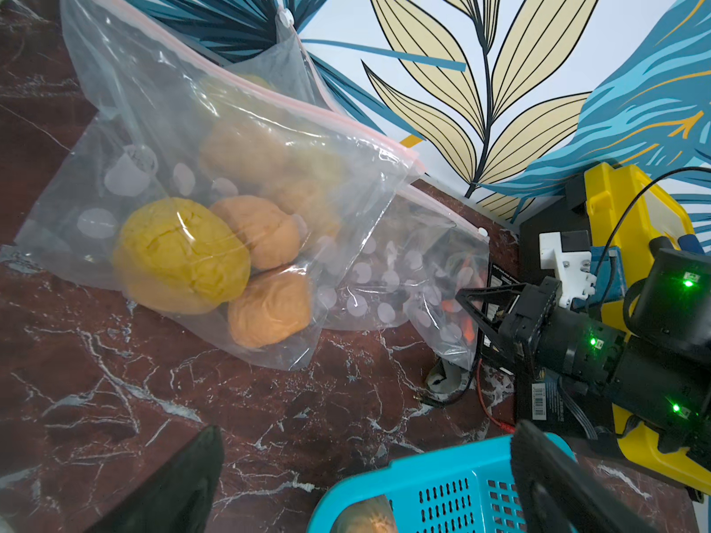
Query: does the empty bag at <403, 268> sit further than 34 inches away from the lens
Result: No
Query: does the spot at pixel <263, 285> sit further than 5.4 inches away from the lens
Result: Yes
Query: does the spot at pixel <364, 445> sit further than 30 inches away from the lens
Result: No
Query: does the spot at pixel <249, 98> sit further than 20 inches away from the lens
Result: No
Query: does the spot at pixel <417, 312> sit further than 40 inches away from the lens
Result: No
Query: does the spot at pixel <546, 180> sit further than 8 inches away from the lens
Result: Yes
